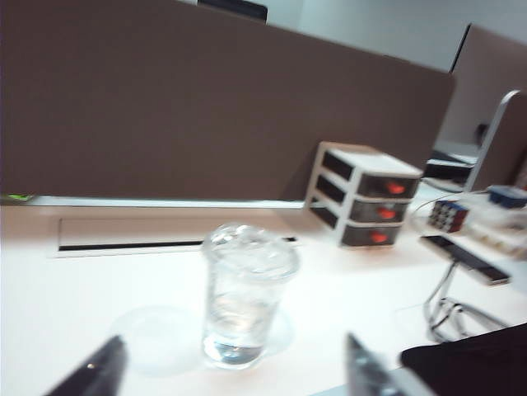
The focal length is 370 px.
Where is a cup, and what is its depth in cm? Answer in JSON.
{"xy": [253, 263], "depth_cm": 33.6}
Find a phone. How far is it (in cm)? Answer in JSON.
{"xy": [487, 272], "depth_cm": 69.0}
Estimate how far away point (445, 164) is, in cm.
142.4
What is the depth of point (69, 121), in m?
0.544
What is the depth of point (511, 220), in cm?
86.7
